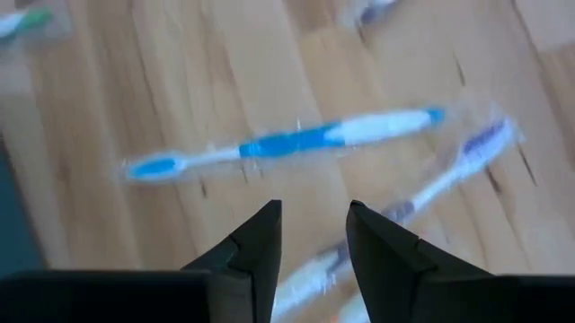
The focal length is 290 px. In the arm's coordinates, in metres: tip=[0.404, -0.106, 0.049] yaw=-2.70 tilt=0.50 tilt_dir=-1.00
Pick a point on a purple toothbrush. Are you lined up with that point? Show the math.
Purple toothbrush: at (467, 153)
Spot straight below the gripper: (313, 207)
Offset right in the picture: about 0.081 m
Offset up in the picture: about 0.028 m
Picture right, in the arm's axes = (cos(yaw), sin(yaw)) = (cos(-2.70), sin(-2.70)) = (-0.904, -0.427)
Picture up, in the arm's axes = (-sin(yaw), cos(yaw)) = (0.427, -0.904)
Move = offset right * picture right + offset up * picture up = 0.081 * (-0.904, -0.427) + 0.028 * (0.427, -0.904) = (-0.061, -0.060) m
Goal = tip + move = (0.404, -0.106) + (-0.061, -0.060) = (0.343, -0.166) m
Distance to move = sqrt((-0.061)^2 + (-0.060)^2) = 0.086 m
Lined up (within 0.02 m)? 0.086 >= 0.02, so no
